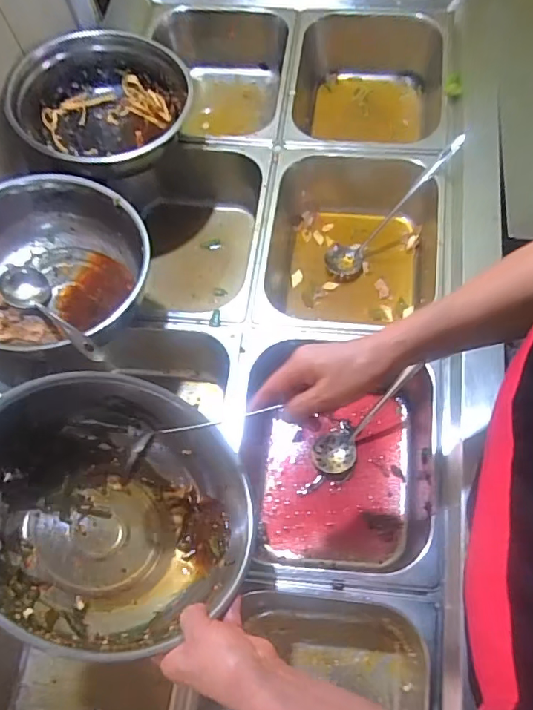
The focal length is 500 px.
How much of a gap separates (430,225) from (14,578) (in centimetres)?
75.5

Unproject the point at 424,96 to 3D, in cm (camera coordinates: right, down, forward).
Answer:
(32.2, -46.6, 107.2)

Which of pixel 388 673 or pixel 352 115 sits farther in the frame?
pixel 352 115

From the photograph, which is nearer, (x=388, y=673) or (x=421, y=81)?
(x=388, y=673)

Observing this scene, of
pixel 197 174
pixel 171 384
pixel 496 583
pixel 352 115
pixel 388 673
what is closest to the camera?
pixel 496 583

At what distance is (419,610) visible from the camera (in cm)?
49.7

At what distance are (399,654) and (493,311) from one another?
43.0cm

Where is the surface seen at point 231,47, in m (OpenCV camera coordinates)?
(-0.044, -0.533, 1.093)

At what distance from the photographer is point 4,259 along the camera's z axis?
784mm

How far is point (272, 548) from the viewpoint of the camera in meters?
0.637

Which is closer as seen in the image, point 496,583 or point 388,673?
point 496,583

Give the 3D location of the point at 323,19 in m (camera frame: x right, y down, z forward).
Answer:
(0.118, -0.549, 1.018)

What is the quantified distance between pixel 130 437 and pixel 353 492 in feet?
1.014

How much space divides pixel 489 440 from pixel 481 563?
8.2 centimetres

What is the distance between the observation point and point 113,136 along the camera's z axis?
0.911 m

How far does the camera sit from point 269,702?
321 mm

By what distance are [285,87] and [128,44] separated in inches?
9.60

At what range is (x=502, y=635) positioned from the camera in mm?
233

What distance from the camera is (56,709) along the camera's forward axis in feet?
1.901

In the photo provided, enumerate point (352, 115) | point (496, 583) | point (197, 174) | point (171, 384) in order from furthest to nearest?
1. point (352, 115)
2. point (197, 174)
3. point (171, 384)
4. point (496, 583)

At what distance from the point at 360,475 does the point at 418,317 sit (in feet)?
1.019

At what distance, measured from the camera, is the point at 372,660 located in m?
0.554

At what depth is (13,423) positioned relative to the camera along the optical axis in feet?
1.652
